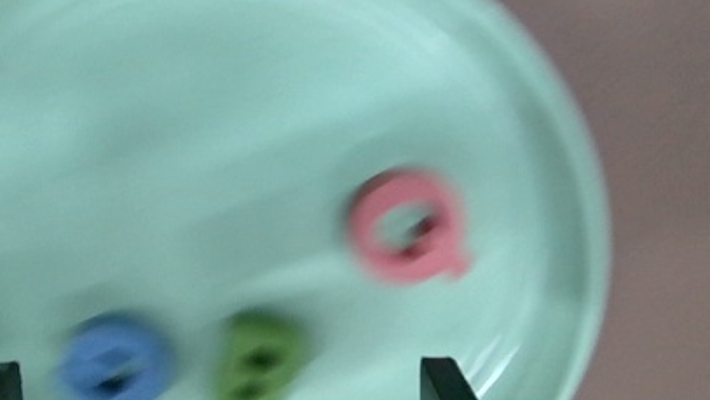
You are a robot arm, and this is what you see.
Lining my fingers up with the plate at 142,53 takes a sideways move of 2.1 centimeters to the left.
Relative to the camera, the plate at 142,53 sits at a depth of 17.8 centimeters.
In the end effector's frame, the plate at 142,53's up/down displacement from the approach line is 7.6 centimeters up.
